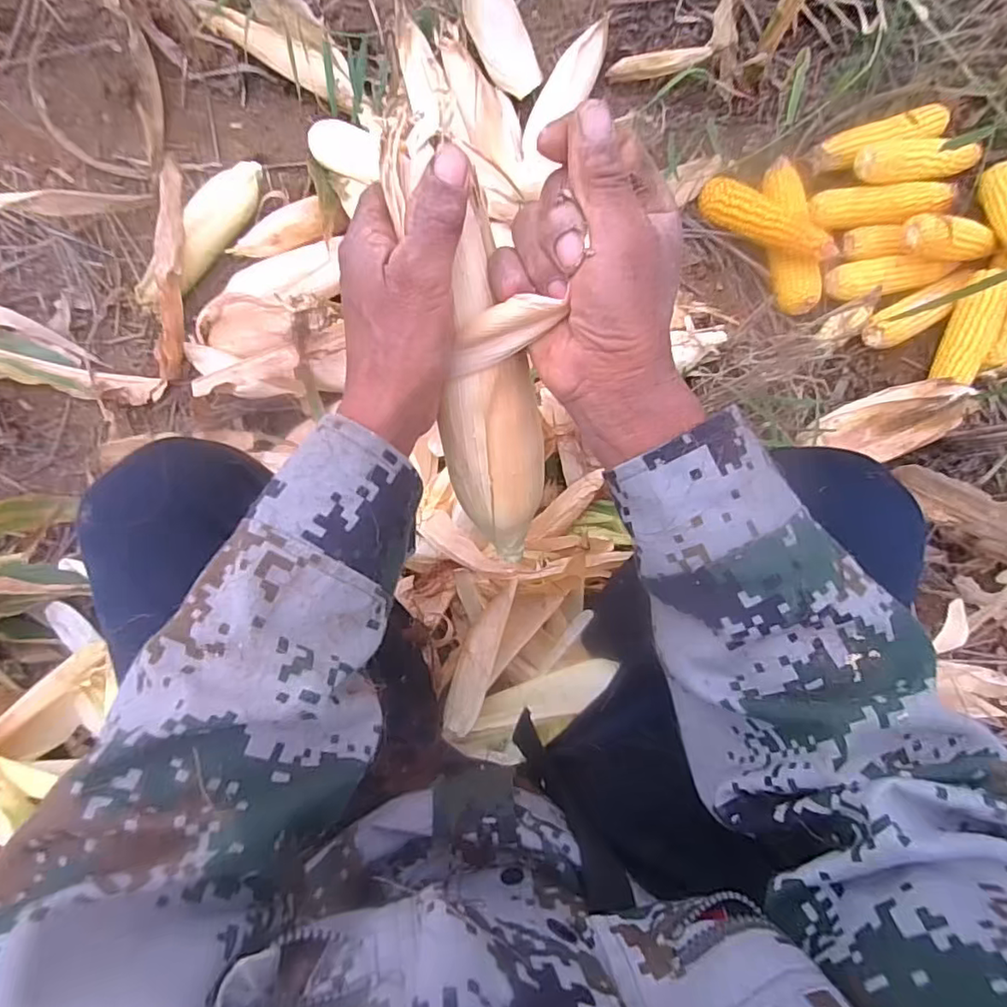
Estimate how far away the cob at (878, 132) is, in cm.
82.5
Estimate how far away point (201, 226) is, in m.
0.776
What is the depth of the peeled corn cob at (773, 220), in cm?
78.6
